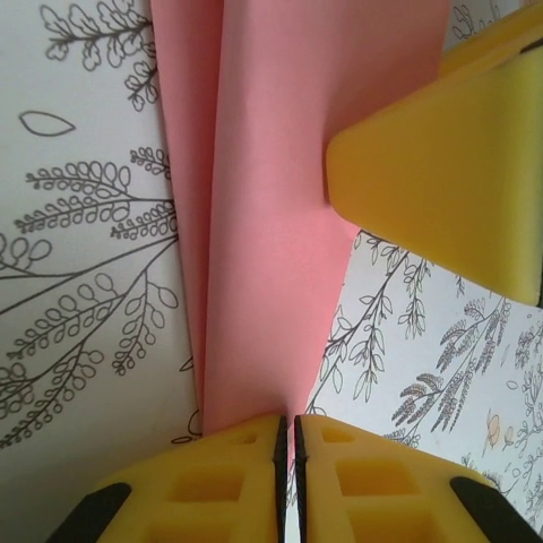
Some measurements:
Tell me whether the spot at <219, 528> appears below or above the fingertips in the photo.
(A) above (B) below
B
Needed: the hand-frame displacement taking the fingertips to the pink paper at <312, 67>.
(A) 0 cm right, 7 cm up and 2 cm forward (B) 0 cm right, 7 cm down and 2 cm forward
A
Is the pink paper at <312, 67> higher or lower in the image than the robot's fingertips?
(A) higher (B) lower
A
